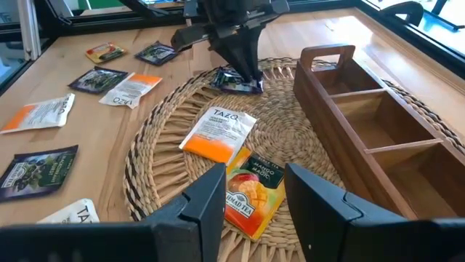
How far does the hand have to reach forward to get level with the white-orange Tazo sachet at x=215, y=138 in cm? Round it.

16

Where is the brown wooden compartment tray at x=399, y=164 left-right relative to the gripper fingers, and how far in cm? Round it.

14 to the right

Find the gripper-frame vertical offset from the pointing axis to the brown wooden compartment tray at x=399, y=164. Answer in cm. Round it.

5 down

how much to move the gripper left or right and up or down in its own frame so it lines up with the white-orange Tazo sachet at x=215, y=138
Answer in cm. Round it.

4 to the left / 5 down

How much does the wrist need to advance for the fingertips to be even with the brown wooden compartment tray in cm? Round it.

10

